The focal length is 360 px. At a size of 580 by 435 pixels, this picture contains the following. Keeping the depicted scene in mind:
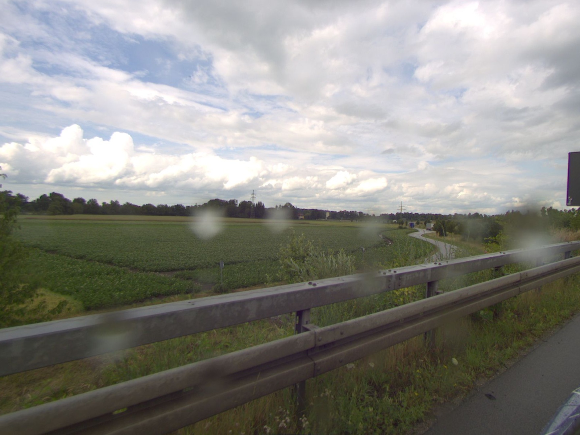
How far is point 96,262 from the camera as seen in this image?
127 feet

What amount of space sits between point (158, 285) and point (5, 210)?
2010 centimetres

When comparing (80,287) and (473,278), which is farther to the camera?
(80,287)

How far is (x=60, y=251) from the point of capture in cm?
5090

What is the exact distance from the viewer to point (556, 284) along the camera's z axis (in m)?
6.91

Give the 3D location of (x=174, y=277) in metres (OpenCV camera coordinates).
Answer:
(-9.90, 4.92, 30.94)

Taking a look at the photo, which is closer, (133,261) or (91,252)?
(133,261)

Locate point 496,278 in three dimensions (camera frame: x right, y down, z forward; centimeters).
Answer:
(566, 161, 981)

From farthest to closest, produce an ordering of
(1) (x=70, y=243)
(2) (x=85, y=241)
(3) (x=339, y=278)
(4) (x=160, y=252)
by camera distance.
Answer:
1. (2) (x=85, y=241)
2. (1) (x=70, y=243)
3. (4) (x=160, y=252)
4. (3) (x=339, y=278)

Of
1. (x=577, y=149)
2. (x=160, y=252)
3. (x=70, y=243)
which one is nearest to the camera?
(x=577, y=149)

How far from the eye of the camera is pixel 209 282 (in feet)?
104

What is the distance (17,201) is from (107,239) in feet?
232

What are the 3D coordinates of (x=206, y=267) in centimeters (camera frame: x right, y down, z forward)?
(-959, 554, 4139)

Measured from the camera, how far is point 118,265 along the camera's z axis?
4124cm

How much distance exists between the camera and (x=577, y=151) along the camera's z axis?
16.7 metres

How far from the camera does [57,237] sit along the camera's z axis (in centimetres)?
7098

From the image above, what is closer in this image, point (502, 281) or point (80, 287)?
point (502, 281)

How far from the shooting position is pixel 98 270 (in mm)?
33750

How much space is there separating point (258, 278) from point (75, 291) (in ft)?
45.5

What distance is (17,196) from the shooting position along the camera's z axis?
897 cm

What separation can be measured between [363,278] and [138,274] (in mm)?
21020

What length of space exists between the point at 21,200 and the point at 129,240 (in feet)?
213

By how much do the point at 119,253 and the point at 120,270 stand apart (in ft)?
52.5
